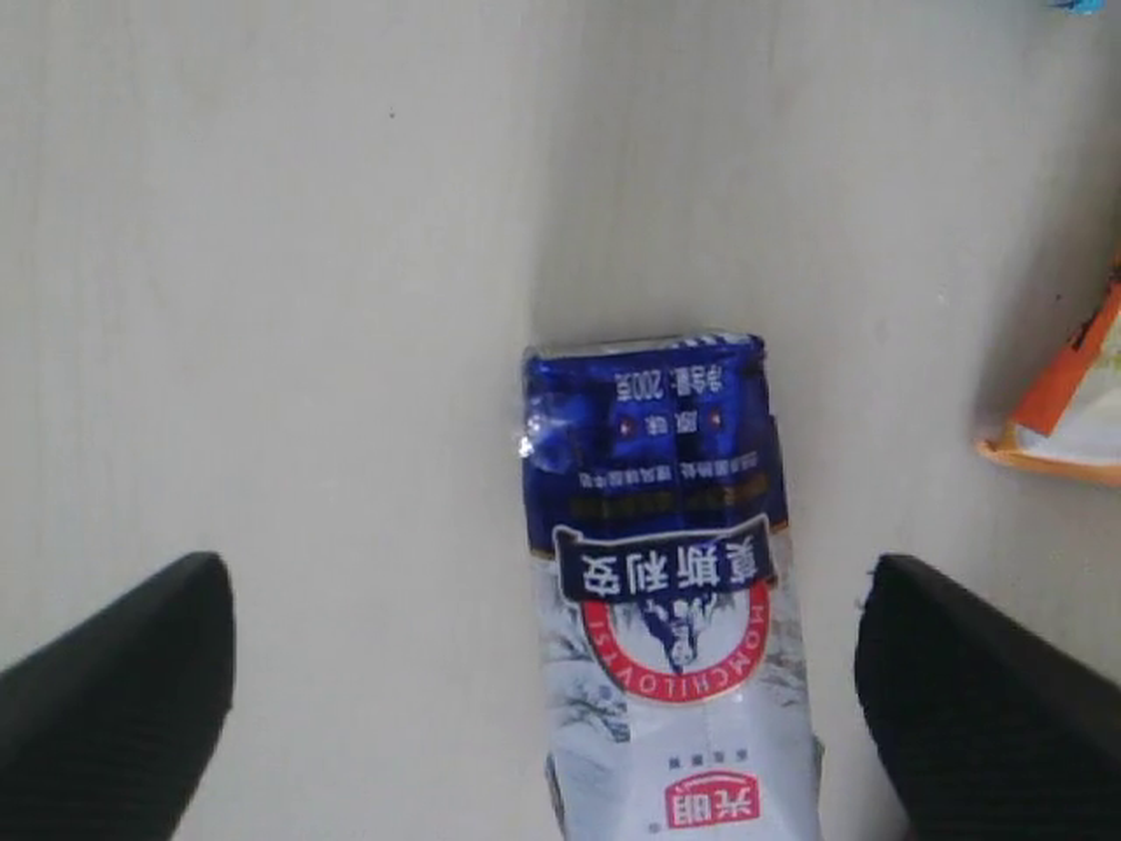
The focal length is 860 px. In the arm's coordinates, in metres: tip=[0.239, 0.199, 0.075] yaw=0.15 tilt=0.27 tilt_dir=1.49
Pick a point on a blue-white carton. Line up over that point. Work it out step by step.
Blue-white carton: pixel (662, 561)
Going straight down, the gripper lands at: (534, 521)
Gap right in the picture ~ 0.024 m
Gap up in the picture ~ -0.005 m
Picture right, in the arm's axes = (cos(yaw), sin(yaw)) = (cos(0.15), sin(0.15)) = (0.989, 0.149)
Picture up, in the arm's axes = (-sin(yaw), cos(yaw)) = (-0.149, 0.989)
Move = gap right * picture right + gap up * picture up = 0.024 * (0.989, 0.149) + (-0.005) * (-0.149, 0.989) = (0.024, -0.001) m
Goal = tip + move = (0.239, 0.199) + (0.024, -0.001) = (0.263, 0.198) m
Distance to move = sqrt(0.024**2 + (-0.001)**2) = 0.024 m
Lined up already (within 0.02 m)? 0.024 >= 0.02, so no
